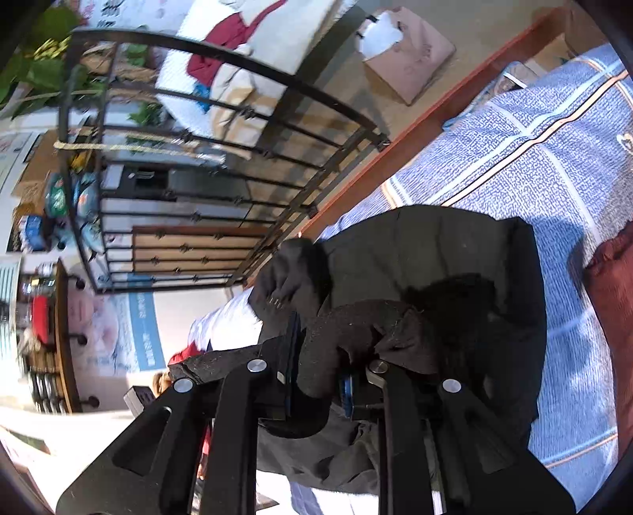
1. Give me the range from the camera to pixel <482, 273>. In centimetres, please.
19 centimetres.
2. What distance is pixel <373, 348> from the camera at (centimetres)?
9 centimetres.
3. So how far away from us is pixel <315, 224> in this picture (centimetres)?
108 centimetres.
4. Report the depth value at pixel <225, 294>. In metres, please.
1.59 metres.
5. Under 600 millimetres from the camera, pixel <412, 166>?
Yes.
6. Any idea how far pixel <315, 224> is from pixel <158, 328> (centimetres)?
107 centimetres.
